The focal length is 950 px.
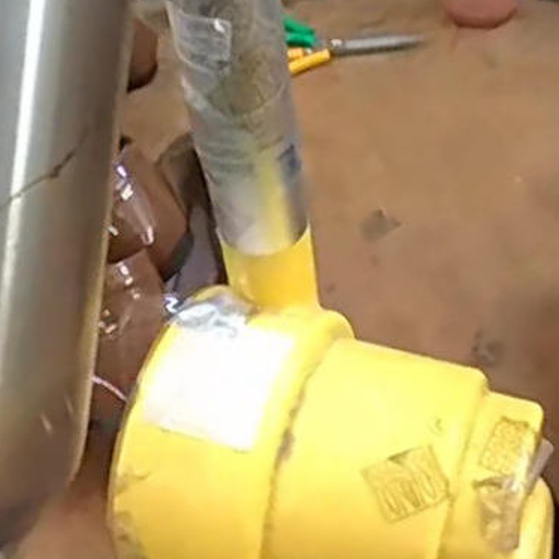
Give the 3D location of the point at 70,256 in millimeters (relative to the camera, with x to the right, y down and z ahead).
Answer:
(-42, -5, 195)

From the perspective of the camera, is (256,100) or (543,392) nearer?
(256,100)

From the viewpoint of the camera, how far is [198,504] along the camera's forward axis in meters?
0.345

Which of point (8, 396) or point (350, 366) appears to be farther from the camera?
point (350, 366)

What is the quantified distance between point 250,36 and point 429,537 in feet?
0.585

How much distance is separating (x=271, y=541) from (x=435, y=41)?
57.2 centimetres

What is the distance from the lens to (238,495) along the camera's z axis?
0.341 metres

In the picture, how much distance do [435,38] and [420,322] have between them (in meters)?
0.307

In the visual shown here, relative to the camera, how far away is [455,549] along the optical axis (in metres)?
0.332

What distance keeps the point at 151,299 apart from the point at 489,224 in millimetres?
277

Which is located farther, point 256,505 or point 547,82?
point 547,82

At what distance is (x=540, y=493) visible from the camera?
446mm

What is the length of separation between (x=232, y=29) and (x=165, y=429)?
145mm

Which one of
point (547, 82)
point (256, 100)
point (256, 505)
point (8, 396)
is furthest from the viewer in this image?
point (547, 82)

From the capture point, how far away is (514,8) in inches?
31.99

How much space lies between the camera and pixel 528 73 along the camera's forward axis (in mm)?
773

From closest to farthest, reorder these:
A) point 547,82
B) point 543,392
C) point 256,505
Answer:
point 256,505
point 543,392
point 547,82

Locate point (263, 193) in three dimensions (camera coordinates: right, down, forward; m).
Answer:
(-0.005, -0.030, 0.337)

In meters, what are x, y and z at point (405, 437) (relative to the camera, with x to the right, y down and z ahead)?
(0.045, 0.056, 0.336)

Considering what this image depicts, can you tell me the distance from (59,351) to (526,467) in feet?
0.647

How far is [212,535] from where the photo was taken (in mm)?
346

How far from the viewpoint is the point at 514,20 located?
2.684ft

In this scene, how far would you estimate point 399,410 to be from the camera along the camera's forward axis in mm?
345
